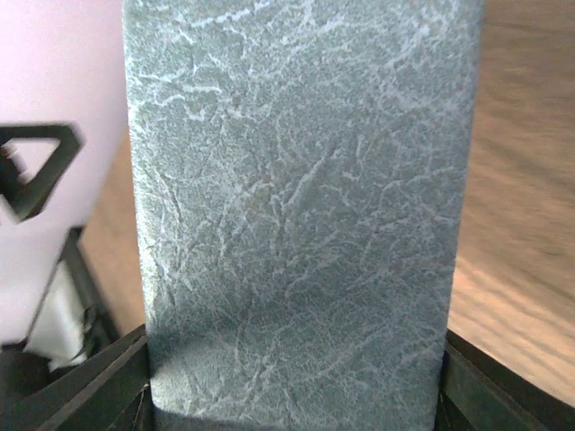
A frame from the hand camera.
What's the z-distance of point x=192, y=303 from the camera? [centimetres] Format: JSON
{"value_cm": 7.2}
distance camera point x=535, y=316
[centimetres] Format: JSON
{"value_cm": 19.0}
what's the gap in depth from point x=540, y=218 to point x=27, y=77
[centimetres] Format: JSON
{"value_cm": 28.7}
